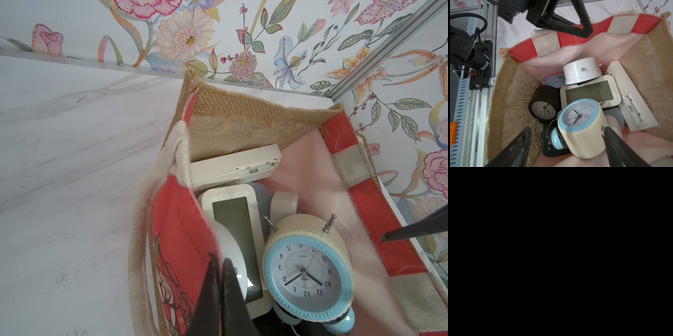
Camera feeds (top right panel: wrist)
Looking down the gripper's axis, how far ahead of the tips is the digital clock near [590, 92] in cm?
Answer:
12.6
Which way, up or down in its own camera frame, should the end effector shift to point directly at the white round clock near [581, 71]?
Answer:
up
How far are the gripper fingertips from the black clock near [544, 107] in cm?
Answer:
15.6
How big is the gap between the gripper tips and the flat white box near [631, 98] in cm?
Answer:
17.3
